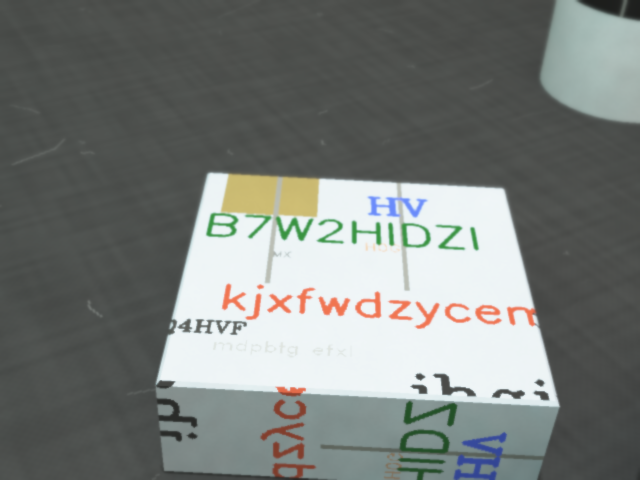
Point 331,426 sits 18.1 cm from the camera.
Comparing the box at 354,336 with point 329,24, the nearer to the camera is the box at 354,336.
Measured from the camera, point 228,355 is 18.2 cm away.
A string stretched from point 280,415 to the box at 354,336 would measure 2.4 cm.
Depth-wise, point 257,15 exceeds point 537,377 by 21.7 cm.
Of the two, point 280,415 and point 615,250, the farther is point 615,250.
Between point 257,15 and point 331,426, the distance is 26.1 cm.
